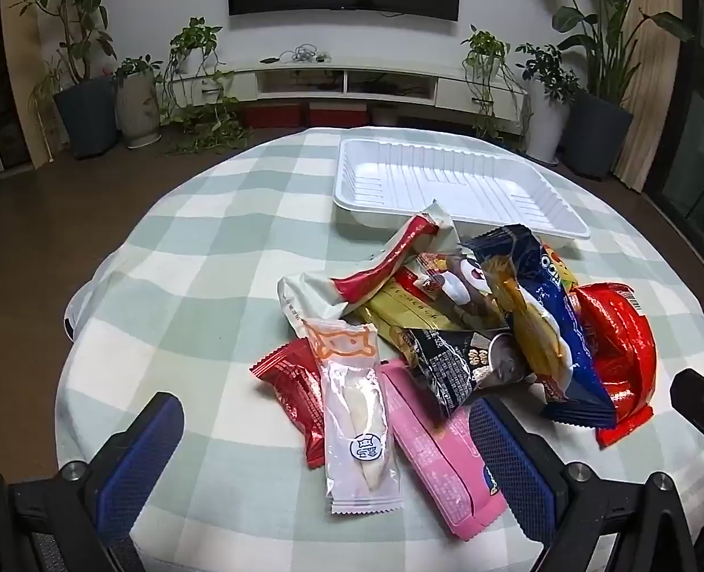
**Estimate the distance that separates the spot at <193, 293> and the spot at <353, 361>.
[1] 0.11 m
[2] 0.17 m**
2

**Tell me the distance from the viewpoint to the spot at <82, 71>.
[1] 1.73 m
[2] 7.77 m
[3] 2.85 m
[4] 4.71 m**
1

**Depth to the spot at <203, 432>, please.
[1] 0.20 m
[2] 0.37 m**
1

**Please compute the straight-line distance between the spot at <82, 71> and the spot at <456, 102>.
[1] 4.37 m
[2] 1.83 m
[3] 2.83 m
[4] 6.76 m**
3

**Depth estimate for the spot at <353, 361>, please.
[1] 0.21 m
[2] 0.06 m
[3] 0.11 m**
1

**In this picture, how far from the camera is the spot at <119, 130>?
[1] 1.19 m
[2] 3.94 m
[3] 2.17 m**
3

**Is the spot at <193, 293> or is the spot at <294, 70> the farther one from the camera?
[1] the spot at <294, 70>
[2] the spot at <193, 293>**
1

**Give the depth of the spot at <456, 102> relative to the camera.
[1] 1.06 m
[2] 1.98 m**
2

